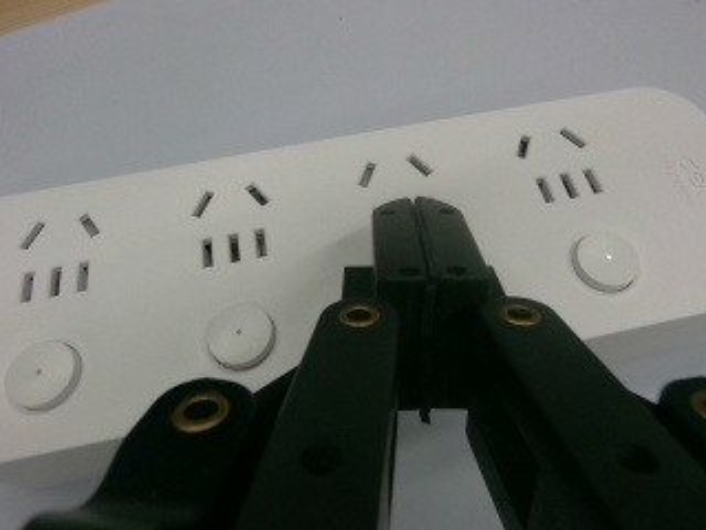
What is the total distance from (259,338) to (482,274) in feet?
0.162

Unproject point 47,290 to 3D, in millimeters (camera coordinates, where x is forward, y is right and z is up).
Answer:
(114, -70, -6)

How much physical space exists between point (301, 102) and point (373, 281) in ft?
0.379

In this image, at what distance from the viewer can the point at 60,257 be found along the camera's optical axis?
0.117 meters

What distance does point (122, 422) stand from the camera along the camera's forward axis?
0.324 feet

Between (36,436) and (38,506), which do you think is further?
(38,506)

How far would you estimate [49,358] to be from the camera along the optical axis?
0.342 feet

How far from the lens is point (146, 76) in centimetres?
19.3

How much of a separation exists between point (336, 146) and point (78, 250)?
68 mm

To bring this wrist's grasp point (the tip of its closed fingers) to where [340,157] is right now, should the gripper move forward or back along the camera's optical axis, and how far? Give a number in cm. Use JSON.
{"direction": "forward", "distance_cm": 1.9}

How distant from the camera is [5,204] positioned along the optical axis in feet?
0.415

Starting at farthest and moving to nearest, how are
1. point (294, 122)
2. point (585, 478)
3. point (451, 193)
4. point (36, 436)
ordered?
point (294, 122) > point (451, 193) > point (36, 436) > point (585, 478)

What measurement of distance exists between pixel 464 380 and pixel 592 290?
0.043 metres

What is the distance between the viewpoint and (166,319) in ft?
0.355

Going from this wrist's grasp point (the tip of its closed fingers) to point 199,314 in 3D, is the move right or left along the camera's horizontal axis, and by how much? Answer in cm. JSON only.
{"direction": "left", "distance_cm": 4.5}

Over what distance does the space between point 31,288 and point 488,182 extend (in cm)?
11.3

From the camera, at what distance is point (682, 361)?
0.414 ft

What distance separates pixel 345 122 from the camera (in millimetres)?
174

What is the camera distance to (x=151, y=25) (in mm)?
207

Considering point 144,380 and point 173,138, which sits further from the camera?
point 173,138

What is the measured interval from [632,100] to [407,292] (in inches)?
3.89

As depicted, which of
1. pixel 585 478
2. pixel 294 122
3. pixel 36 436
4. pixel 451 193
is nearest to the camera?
pixel 585 478

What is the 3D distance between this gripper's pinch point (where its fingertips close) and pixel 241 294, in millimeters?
38

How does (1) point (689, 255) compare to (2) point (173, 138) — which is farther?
(2) point (173, 138)

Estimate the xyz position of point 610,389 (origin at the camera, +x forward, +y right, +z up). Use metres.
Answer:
(0.060, 0.033, -0.016)

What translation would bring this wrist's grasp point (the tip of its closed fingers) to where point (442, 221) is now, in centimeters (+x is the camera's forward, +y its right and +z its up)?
(-1.2, 0.7, 0.4)

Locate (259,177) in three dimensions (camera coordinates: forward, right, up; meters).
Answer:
(0.125, -0.024, 0.022)
